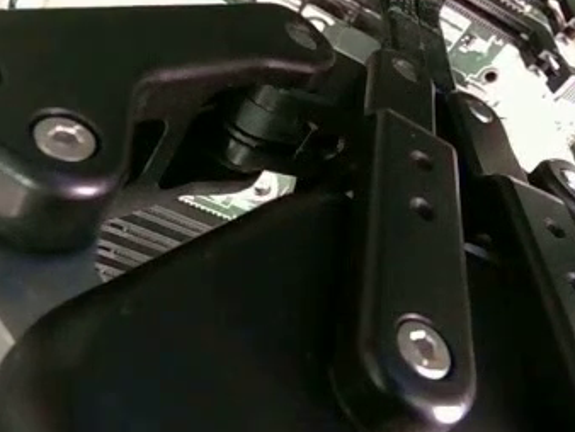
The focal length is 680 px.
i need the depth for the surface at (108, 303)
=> Around 6.7 centimeters.
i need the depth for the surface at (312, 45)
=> Around 11.6 centimeters.
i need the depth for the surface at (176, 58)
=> Around 9.6 centimeters.
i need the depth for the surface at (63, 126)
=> Around 7.8 centimeters.
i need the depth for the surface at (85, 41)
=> Around 9.0 centimeters.
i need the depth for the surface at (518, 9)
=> Around 14.4 centimeters.
